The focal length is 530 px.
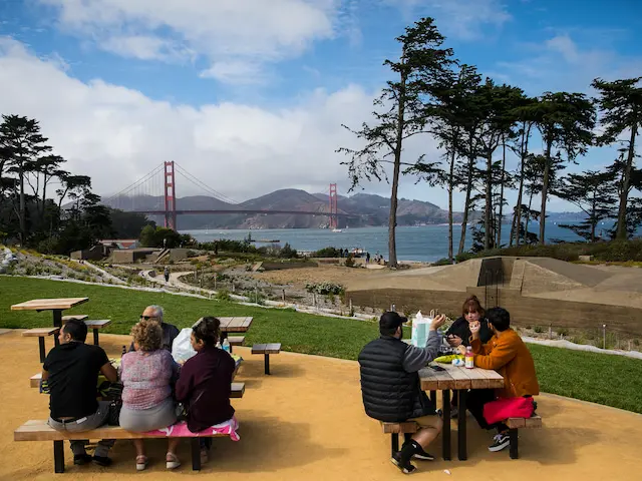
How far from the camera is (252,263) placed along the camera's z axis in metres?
31.2

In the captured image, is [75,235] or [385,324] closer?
[385,324]

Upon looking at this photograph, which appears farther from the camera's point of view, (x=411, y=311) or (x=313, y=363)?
(x=411, y=311)

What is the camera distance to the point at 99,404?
3920mm

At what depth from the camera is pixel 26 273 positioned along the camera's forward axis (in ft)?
56.9

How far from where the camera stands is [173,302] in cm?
1195

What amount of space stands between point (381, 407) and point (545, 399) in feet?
8.53

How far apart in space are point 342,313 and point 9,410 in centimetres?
825

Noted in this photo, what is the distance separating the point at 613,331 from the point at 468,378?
27.6 feet

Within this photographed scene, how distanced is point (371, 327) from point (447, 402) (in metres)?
5.88

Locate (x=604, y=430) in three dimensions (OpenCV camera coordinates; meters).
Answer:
(2.51, 1.68, 4.68)

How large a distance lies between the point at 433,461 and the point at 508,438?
2.22 feet

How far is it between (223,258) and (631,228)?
2772cm

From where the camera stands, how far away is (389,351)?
377cm

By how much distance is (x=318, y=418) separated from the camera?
4934mm

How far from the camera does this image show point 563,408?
208 inches

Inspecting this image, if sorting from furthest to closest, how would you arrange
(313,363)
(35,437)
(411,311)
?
1. (411,311)
2. (313,363)
3. (35,437)

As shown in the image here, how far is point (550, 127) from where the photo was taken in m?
24.6

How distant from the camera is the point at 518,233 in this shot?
2749 cm

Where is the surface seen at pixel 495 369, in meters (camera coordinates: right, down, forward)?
(1.35, 1.00, 4.12)

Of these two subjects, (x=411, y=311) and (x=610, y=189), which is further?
(x=610, y=189)

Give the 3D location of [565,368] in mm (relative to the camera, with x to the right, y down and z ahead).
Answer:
(3162, 1656, 6863)

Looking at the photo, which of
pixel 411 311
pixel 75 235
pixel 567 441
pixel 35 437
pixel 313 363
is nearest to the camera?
pixel 35 437
